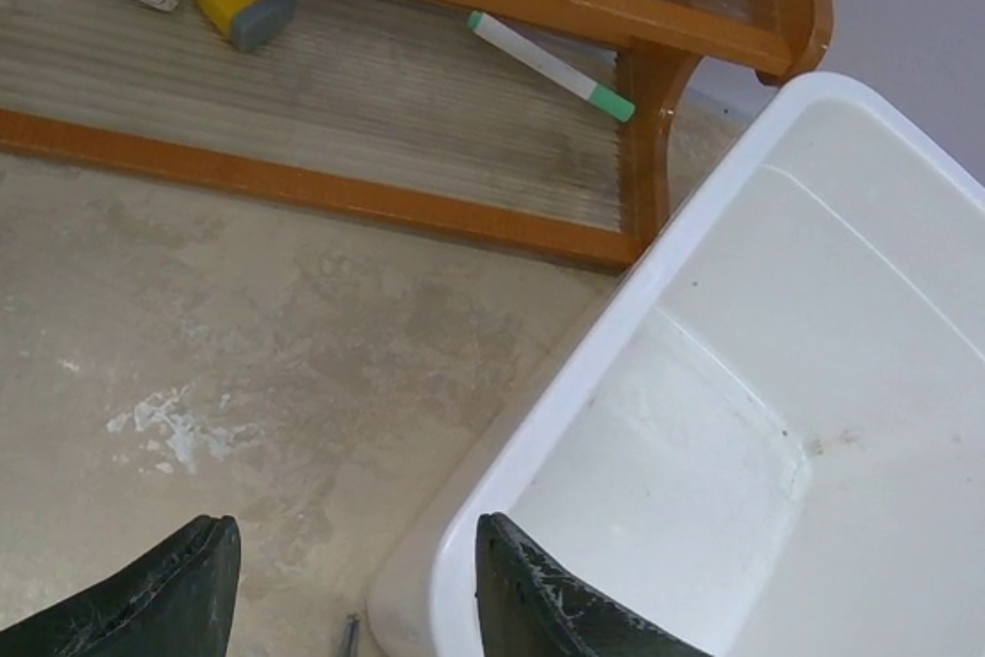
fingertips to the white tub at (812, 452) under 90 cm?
yes
